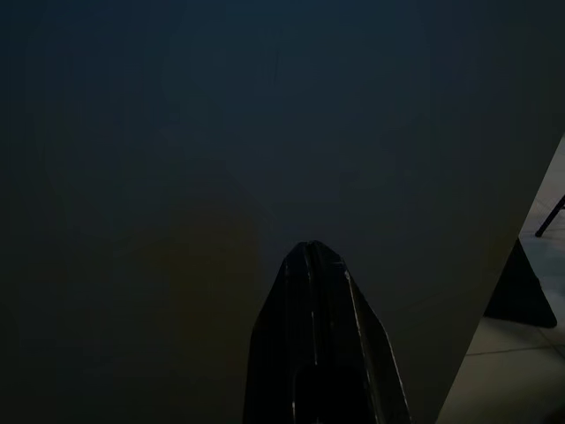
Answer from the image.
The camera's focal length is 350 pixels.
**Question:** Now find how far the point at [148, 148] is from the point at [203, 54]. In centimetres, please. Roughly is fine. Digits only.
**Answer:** 7

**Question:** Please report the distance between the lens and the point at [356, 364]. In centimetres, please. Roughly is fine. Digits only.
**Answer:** 7

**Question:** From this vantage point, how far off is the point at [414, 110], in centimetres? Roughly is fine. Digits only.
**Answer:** 25

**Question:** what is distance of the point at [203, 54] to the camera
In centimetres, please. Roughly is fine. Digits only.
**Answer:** 21

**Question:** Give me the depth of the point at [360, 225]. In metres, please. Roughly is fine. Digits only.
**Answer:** 0.30

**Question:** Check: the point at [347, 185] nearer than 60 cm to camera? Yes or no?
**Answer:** yes

